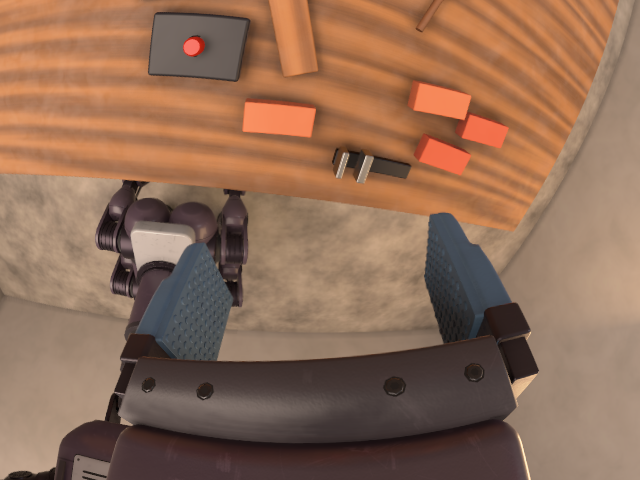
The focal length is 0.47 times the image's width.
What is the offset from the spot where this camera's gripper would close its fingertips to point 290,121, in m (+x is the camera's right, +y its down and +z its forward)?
(-0.041, -0.177, 0.271)

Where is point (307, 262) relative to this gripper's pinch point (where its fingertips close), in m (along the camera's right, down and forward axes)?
(-0.071, 0.119, 1.585)

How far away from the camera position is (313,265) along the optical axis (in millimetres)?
1740

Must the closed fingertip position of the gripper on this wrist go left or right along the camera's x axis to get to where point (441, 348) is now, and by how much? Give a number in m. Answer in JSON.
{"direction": "right", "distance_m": 0.028}

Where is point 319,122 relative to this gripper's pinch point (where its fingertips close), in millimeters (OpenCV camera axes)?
(0, -189, 304)

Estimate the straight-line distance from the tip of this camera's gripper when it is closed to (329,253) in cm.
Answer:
156.8

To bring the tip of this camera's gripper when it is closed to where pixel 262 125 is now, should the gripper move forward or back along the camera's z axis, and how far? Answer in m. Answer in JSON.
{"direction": "forward", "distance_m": 0.268}

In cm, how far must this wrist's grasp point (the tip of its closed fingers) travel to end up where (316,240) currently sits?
148.8

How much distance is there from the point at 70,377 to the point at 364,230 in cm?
210.7

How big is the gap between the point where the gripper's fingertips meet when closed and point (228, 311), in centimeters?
5.1

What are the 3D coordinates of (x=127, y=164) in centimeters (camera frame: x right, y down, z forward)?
(-31.9, -12.5, 41.7)

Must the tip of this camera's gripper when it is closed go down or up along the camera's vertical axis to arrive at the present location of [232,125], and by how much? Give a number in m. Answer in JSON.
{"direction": "up", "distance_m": 0.181}

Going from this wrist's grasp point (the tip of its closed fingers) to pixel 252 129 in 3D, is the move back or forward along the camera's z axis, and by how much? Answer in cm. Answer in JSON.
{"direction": "forward", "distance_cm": 26.9}

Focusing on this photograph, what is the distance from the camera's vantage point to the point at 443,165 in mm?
486

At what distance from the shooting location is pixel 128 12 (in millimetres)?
268

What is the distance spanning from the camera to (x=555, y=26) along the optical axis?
336 mm

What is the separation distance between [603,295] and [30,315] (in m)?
3.966

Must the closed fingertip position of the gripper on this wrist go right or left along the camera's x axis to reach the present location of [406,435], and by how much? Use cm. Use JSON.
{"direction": "right", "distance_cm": 1.8}

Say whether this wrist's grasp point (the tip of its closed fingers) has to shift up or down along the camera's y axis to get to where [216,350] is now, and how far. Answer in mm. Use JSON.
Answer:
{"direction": "down", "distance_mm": 38}

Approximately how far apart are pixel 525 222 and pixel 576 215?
400 millimetres
